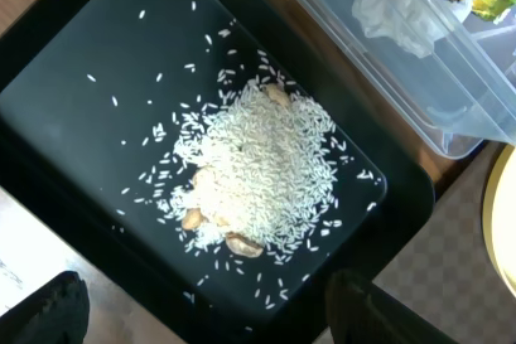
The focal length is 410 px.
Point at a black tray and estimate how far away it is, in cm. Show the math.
Pixel: (33, 122)
Opposite edges: (89, 259), (299, 40)
Span in pixels = sqrt((299 - 89)**2 + (259 - 40)**2) = 303 px
True span ~ 20.1 cm
Distance from the camera = focal length * true span / span in pixels = 410 * 20.1 / 303 = 27.2 cm
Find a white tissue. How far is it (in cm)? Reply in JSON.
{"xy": [390, 9], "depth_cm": 23.5}
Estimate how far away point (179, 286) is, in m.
0.30
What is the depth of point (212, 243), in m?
0.29
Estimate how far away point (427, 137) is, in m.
0.31
